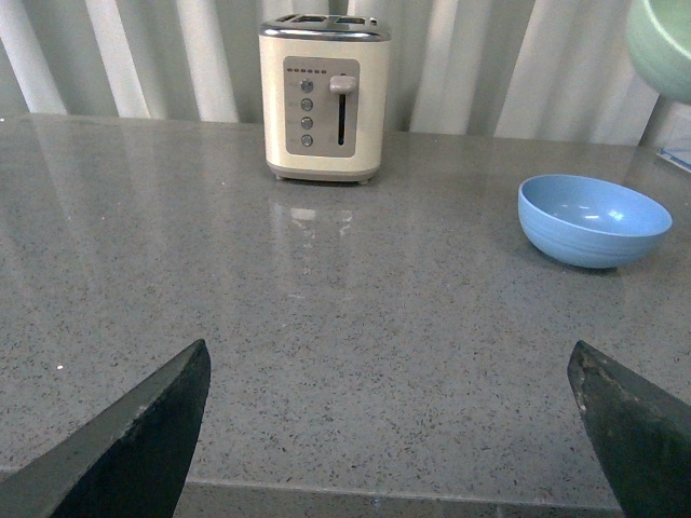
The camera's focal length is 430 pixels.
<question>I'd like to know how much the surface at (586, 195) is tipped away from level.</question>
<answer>78°</answer>
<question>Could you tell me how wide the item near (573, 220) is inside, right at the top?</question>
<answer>12.3 centimetres</answer>
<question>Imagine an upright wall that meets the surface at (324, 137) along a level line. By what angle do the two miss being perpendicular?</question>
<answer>86°</answer>
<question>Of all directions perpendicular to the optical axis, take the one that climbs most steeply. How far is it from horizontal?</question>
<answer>58°</answer>
